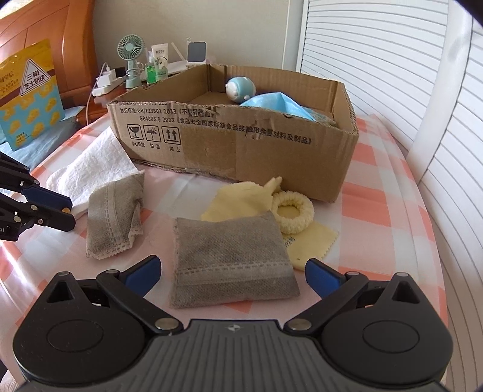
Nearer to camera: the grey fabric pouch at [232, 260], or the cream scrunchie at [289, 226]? Looks like the grey fabric pouch.
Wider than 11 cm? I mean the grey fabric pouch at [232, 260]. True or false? False
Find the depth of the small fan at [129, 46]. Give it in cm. 58.1 cm.
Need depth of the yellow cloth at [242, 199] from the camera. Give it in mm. Somewhere near 174 mm.
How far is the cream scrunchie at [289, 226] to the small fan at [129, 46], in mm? They're about 820 mm apart.
